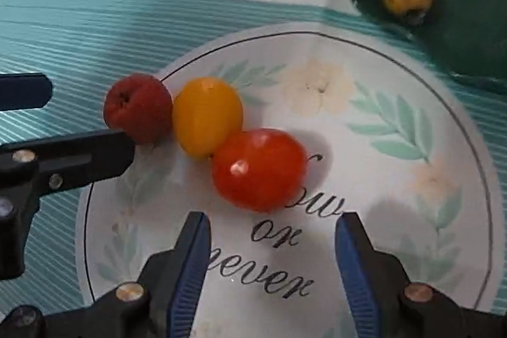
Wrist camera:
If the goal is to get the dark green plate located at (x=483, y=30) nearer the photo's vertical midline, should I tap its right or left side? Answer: right
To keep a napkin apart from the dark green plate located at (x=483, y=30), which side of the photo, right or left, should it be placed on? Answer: left
